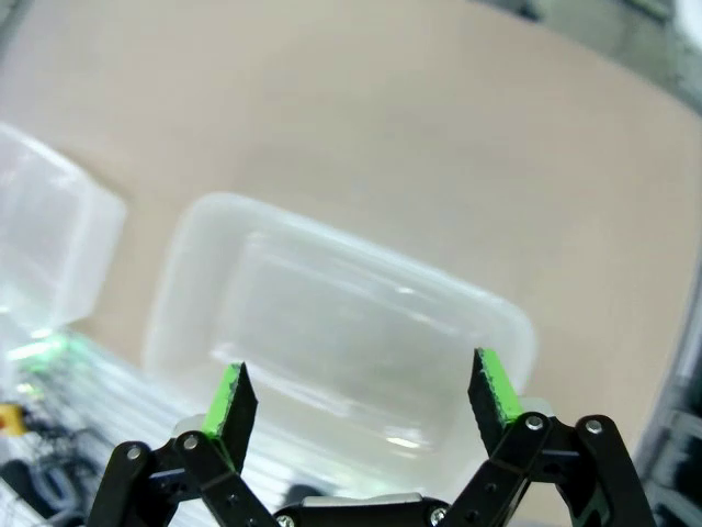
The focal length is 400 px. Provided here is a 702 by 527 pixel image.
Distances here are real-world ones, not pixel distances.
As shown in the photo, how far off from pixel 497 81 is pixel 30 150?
0.697 meters

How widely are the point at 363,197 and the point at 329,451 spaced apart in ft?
0.947

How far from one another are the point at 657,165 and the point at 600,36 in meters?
1.271

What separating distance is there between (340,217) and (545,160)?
244 mm

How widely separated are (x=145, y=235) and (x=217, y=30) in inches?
11.31

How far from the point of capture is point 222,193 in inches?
17.27

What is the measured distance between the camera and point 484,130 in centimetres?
41.3

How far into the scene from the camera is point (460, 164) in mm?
415

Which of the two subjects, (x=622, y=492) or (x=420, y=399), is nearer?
(x=622, y=492)

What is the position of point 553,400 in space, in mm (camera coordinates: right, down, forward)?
(230, 147, 399)

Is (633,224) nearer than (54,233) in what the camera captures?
Yes

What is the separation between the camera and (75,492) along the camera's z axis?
58.5 cm

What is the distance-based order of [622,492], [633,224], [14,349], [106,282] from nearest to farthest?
[622,492] < [633,224] < [106,282] < [14,349]

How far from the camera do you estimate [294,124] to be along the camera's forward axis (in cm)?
43.1

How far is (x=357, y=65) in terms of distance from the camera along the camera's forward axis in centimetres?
42.6

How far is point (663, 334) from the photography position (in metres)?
0.385

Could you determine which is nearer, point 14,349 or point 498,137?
point 498,137

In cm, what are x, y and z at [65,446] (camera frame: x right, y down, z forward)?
(-58.2, 35.5, 60.4)

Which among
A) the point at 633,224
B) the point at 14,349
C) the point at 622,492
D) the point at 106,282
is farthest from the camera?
the point at 14,349

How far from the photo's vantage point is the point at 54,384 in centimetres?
60.6

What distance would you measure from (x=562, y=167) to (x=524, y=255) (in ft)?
0.377

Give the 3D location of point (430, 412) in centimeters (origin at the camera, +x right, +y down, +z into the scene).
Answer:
(8.7, 15.4, 41.3)

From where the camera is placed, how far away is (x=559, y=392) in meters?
0.398
